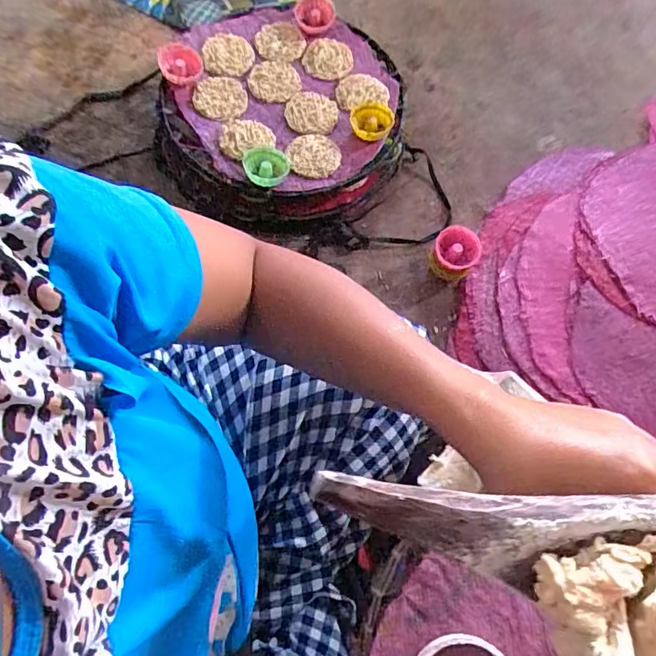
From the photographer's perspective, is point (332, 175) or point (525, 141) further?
point (525, 141)

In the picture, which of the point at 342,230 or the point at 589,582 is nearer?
the point at 589,582

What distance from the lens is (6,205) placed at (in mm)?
200

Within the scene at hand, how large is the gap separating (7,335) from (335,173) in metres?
0.584

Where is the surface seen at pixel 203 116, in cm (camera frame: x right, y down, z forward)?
(-17.8, -30.5, 72.8)

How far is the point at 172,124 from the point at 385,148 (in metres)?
0.304

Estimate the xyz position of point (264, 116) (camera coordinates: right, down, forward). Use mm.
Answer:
(-94, -314, 750)

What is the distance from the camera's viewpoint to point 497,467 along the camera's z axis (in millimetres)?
246

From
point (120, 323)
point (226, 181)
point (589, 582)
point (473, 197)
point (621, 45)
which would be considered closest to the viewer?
point (589, 582)

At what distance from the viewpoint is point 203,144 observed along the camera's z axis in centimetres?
70.9

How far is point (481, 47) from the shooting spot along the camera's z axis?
2.958 ft

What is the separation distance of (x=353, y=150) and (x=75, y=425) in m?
0.616

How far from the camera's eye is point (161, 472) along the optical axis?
0.274 metres

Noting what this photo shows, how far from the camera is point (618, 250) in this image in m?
0.748

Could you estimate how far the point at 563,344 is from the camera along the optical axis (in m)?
0.716

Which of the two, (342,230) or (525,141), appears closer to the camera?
(342,230)

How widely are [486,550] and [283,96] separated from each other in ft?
2.340

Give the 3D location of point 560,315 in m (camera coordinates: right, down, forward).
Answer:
(0.334, -0.018, 0.727)

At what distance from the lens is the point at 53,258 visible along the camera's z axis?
21.4cm

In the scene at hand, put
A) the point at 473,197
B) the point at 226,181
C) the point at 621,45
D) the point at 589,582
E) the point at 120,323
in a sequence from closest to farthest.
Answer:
the point at 589,582, the point at 120,323, the point at 226,181, the point at 473,197, the point at 621,45

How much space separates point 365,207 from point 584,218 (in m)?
0.338

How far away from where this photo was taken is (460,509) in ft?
0.673

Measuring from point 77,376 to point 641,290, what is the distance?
757 millimetres
